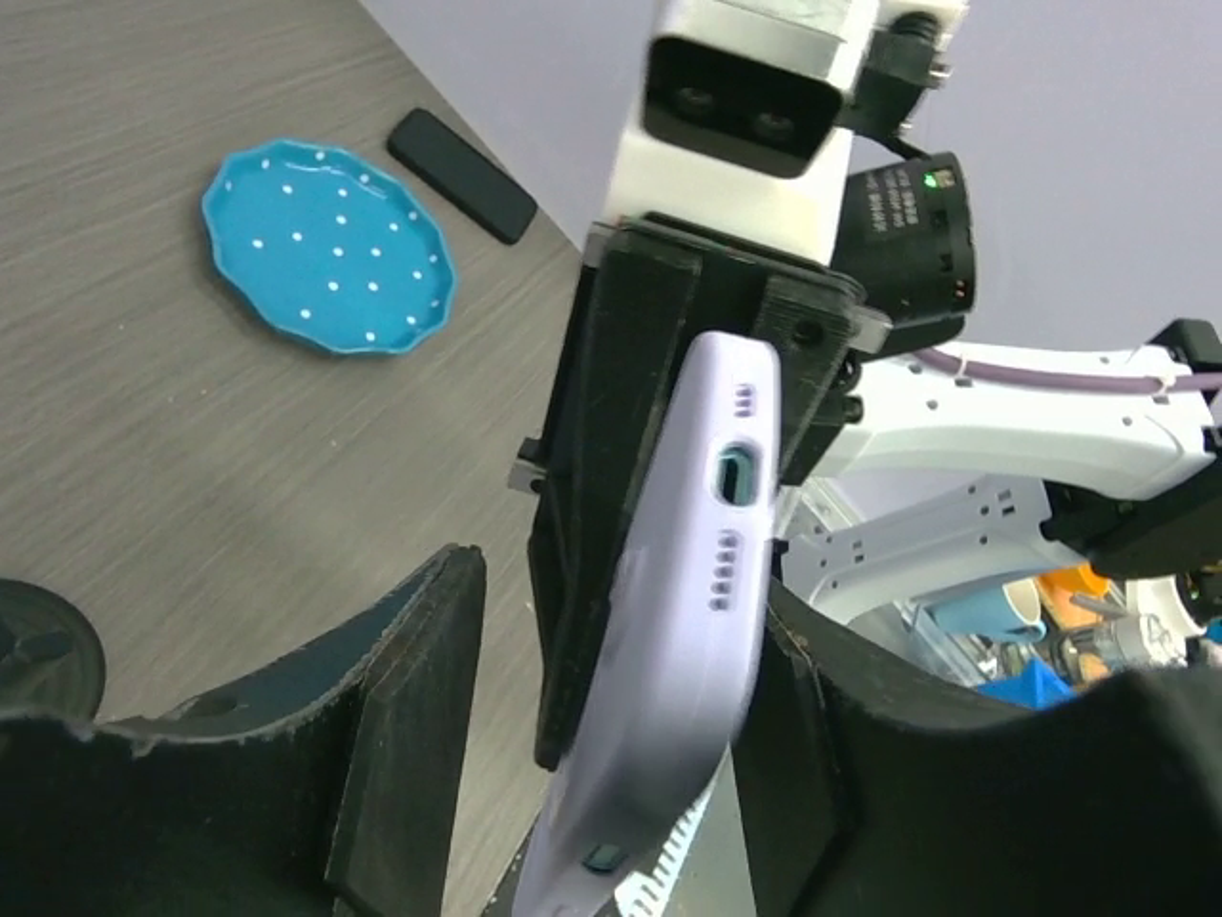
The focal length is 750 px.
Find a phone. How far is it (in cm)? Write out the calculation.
Location: (451, 167)
Edges: (399, 125), (526, 226)
Size in pixels = √((526 − 399)² + (226 − 125)²) = 162 px
Physical size ≈ 14.8 cm
Depth = focal length × physical size / size in pixels = 750 × 14.8 / 162 = 68.5 cm
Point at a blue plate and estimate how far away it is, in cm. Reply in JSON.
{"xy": [340, 262], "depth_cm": 60.0}
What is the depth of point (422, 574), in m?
0.121
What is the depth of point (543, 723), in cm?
16.8
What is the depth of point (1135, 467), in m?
0.350
